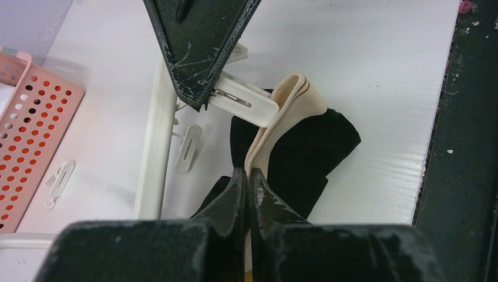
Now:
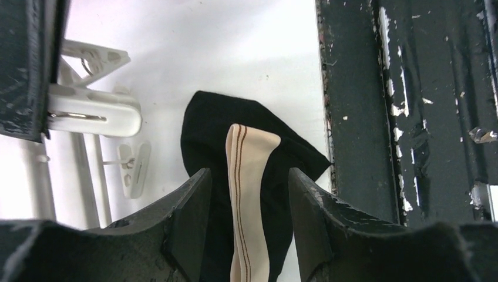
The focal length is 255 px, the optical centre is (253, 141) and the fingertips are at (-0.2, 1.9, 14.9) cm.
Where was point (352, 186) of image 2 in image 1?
[436, 224]
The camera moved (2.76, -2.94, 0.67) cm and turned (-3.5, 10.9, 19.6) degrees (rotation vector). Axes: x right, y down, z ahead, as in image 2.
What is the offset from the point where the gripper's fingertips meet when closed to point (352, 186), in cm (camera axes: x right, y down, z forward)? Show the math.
In image 1: (436, 224)
Lens distortion: small
Without the rotation = (436, 224) rotated by (3.5, -10.9, -19.6) degrees = (382, 149)
Shift in y = 149 - 186 = -37 px
Pixels from centre = 149 - 141 = 8 px
Depth = (focal length * move down - pixels from centre * move ahead) / shift = (255 * (-2.94) - 8 * 0.67) / (-37) = (-749.7 - 5.36) / (-37) = -755.06 / (-37) = 20.4 cm
Right of the camera = (x - centre x) * depth / focal length = (352 - 253) * 20.4 / 255 = 7.9 cm
Down from the camera = (y - centre y) * depth / focal length = (186 - 141) * 20.4 / 255 = 3.6 cm
Offset = (right, down, depth) - fingertips = (7.9, 3.6, 20.4) - (-0.2, 1.9, 14.9) = (8.1, 1.7, 5.5) cm
Between the fingers? no
